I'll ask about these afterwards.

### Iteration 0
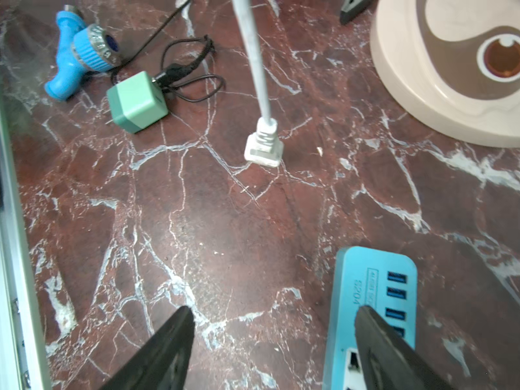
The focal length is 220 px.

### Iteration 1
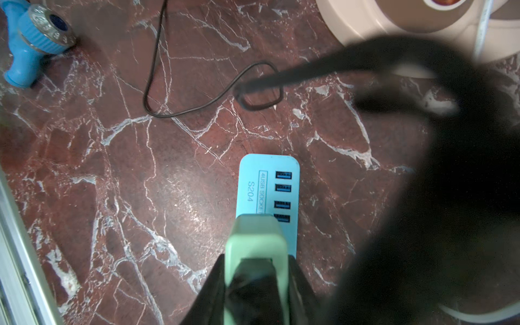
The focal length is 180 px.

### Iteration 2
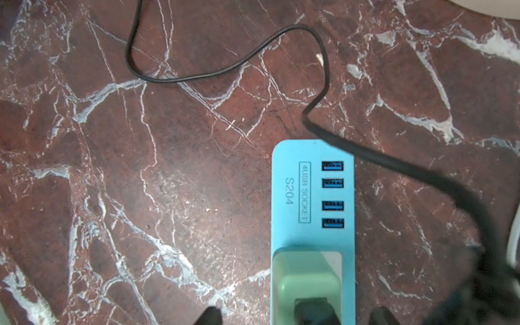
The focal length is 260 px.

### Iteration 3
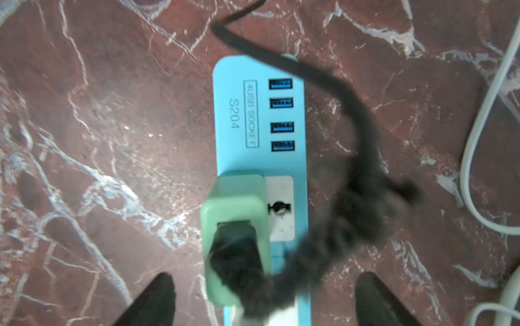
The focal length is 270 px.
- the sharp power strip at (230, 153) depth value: 0.148m
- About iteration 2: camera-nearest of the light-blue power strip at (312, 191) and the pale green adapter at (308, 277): The pale green adapter
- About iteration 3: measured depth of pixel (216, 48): 0.168m
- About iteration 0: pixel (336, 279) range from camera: 0.165m
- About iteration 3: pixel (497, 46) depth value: 0.164m
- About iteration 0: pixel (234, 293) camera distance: 0.191m
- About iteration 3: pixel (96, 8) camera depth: 0.166m
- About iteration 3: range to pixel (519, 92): 0.169m
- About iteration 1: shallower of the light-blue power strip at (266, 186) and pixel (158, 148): The light-blue power strip at (266, 186)
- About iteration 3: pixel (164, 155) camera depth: 0.180m
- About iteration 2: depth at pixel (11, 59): 0.244m
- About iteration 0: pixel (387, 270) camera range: 0.149m
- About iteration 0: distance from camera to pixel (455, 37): 0.177m
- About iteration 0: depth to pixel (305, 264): 0.186m
